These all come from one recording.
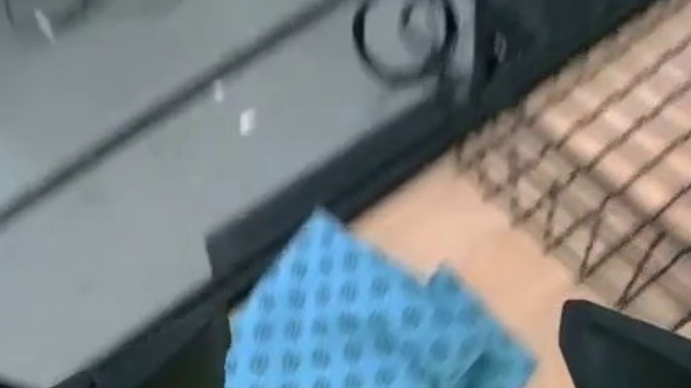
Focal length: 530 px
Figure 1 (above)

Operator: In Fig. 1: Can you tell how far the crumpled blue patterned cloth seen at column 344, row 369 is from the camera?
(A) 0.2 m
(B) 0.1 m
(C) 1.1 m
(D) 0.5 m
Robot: A
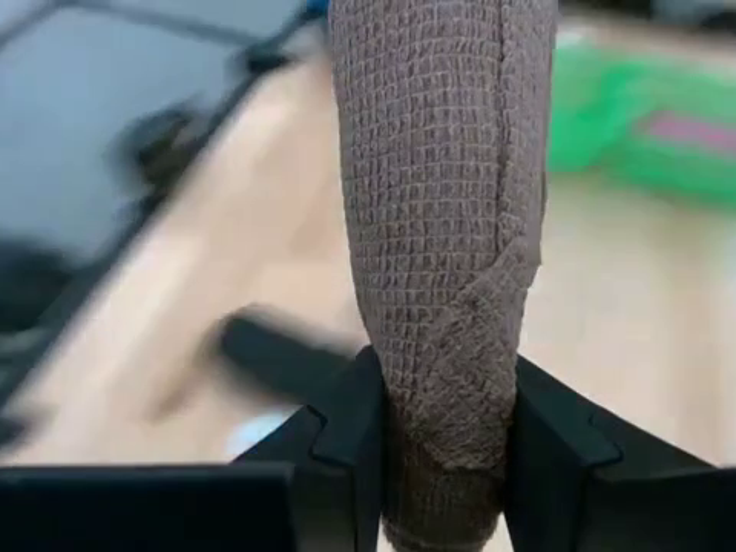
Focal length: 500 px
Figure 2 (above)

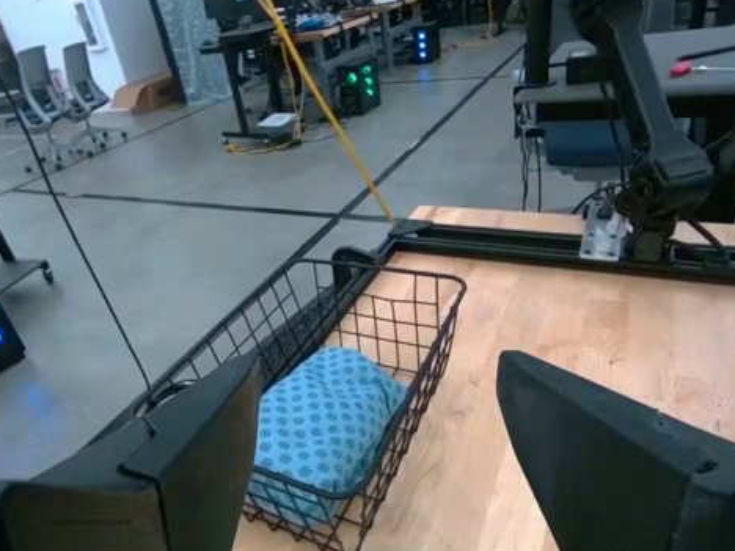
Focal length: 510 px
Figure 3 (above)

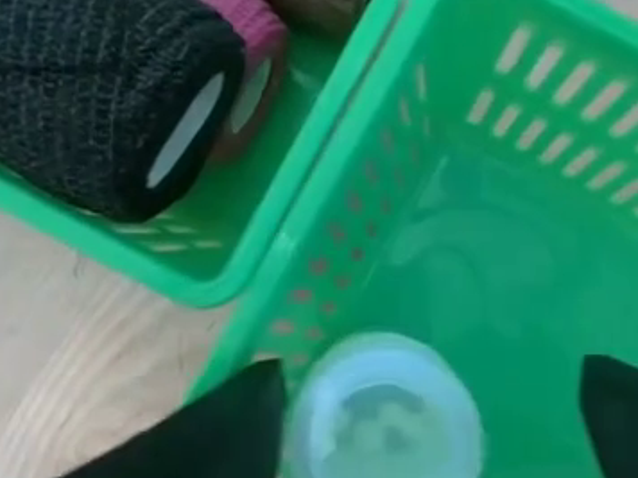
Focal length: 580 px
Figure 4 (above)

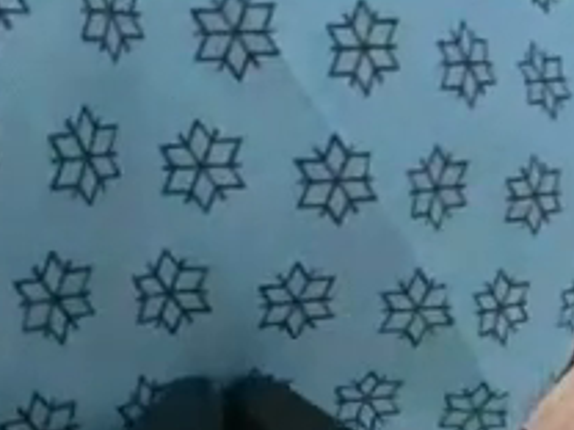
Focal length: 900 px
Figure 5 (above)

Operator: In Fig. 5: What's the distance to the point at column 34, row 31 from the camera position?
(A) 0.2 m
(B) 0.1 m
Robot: B
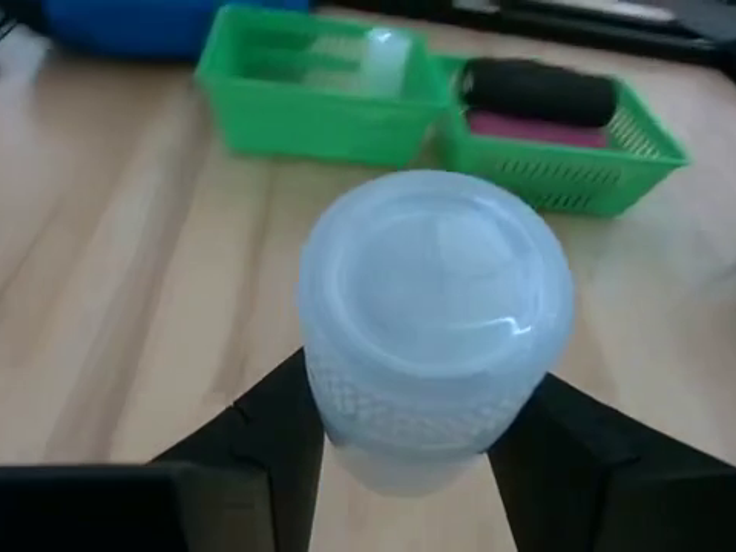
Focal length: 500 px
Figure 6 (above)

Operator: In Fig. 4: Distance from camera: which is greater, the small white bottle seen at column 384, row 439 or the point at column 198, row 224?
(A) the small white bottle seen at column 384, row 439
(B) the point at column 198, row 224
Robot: B
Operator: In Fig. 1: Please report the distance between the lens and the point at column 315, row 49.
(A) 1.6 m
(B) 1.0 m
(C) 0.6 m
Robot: A
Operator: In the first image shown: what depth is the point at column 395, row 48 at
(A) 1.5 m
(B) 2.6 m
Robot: A
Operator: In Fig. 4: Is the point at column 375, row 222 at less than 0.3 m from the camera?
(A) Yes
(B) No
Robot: A
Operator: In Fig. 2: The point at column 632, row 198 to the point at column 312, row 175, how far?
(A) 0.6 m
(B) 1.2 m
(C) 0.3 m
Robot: C
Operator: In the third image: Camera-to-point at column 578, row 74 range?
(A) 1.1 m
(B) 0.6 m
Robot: A
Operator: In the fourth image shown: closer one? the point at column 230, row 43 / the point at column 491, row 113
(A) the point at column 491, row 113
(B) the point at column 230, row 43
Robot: B
